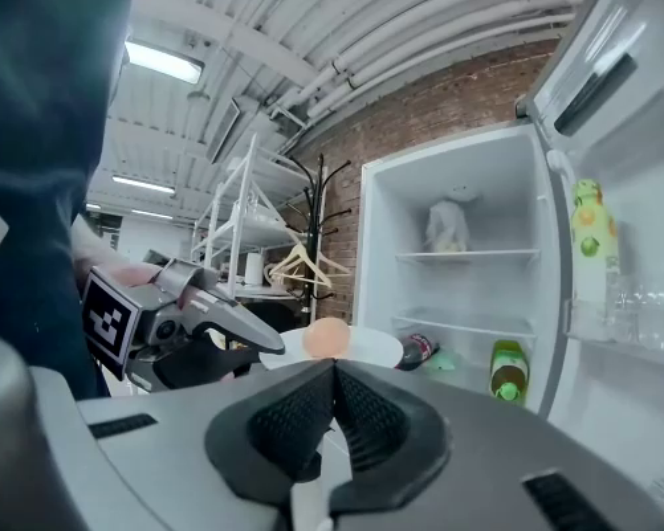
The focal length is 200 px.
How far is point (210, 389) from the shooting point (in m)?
0.065

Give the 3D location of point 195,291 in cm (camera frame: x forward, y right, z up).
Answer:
(17.9, -13.6, -2.6)

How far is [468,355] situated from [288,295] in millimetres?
1106

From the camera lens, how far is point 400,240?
66.6 cm

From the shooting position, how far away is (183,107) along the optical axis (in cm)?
164.4

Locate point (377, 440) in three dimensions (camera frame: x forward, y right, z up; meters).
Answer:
(0.070, 0.019, -0.077)

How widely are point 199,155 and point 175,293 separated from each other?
3.414 metres

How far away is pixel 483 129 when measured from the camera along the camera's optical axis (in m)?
0.332

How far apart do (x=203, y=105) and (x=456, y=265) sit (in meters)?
2.806

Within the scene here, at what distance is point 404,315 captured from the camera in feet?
2.286

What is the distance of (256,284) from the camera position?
150.5 cm

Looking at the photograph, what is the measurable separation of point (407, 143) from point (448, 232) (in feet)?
2.708

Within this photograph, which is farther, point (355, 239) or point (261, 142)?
point (261, 142)

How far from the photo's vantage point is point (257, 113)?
1.611m

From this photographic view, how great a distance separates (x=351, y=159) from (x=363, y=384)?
1651 millimetres

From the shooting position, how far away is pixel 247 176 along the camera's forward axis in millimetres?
1089

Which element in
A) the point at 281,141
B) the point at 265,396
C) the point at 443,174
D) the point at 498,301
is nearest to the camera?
the point at 265,396

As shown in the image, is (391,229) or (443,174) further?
(391,229)

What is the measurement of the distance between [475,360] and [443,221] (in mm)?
547

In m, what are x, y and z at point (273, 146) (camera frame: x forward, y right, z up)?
(2.067, -0.677, 1.364)

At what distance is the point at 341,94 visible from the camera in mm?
1248

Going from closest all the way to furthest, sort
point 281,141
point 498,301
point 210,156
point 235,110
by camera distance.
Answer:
point 498,301 < point 235,110 < point 281,141 < point 210,156
